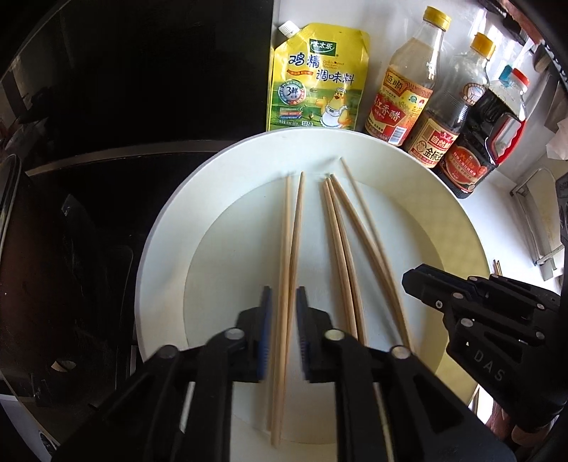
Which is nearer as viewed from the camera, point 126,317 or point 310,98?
point 126,317

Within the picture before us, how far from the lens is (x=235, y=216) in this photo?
0.20 meters

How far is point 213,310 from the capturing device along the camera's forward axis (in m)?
0.16

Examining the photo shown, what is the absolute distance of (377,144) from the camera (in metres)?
0.19

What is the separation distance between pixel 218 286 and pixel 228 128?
194 mm

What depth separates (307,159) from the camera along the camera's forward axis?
8.18 inches

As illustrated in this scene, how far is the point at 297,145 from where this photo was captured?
18.9 cm

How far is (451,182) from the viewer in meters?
0.27

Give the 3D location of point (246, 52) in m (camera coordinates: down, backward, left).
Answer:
(-0.184, -0.155, 0.037)

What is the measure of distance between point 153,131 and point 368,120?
300 mm

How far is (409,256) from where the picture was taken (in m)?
0.20

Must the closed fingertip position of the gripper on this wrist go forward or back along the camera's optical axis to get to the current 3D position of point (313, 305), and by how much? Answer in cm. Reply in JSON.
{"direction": "forward", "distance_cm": 3.8}

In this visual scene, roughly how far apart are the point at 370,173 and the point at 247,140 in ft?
0.44

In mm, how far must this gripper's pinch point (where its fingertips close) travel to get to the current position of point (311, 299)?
49

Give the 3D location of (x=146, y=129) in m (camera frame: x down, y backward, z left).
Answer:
(-0.152, -0.231, 0.192)

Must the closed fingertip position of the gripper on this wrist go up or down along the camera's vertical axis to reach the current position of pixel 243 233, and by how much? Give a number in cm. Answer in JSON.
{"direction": "up", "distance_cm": 3.9}

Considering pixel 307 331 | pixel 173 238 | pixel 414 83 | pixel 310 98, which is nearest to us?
pixel 307 331

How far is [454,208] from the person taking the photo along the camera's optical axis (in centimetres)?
16.9

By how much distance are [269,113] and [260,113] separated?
0.05 m

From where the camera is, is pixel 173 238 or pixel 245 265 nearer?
pixel 173 238

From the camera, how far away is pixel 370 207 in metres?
0.22

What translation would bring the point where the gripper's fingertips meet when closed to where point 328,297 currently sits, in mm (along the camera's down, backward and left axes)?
(14, -42, -37)

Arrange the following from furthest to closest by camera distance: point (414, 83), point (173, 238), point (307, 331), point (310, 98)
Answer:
point (310, 98)
point (414, 83)
point (173, 238)
point (307, 331)

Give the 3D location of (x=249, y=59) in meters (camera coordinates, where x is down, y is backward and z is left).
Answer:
(-0.180, -0.162, 0.035)

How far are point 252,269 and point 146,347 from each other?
105 mm

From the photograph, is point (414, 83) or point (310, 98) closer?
point (414, 83)

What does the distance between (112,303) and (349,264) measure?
233 mm
